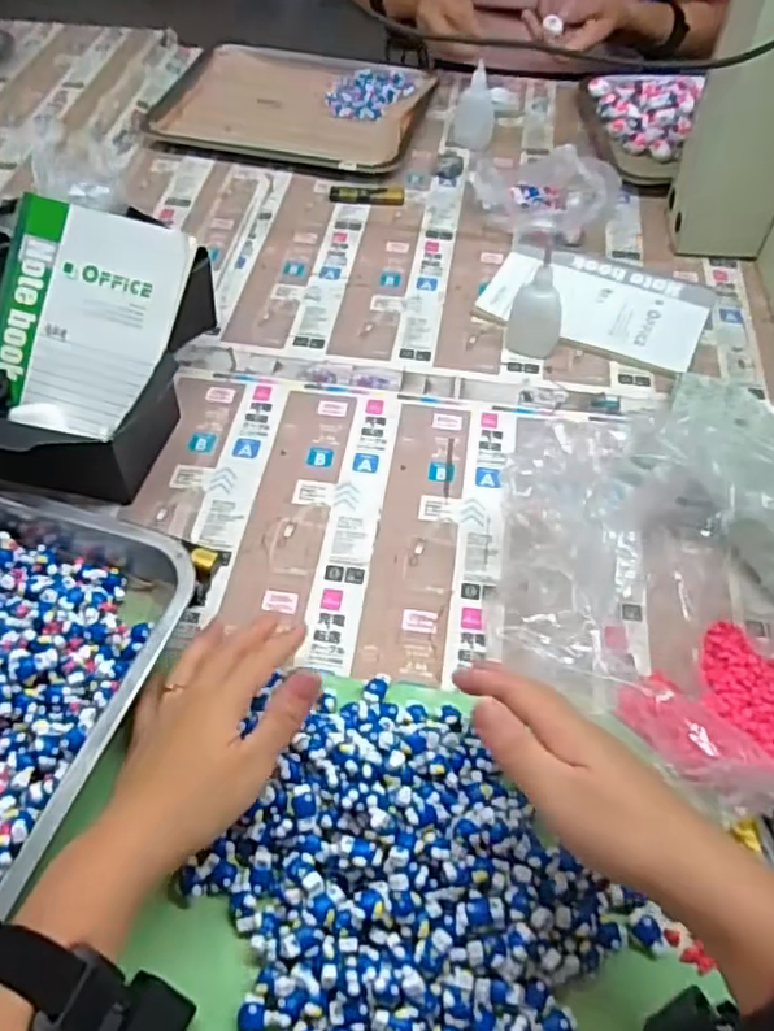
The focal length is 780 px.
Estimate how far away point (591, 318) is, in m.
0.712
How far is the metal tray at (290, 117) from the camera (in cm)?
94.9
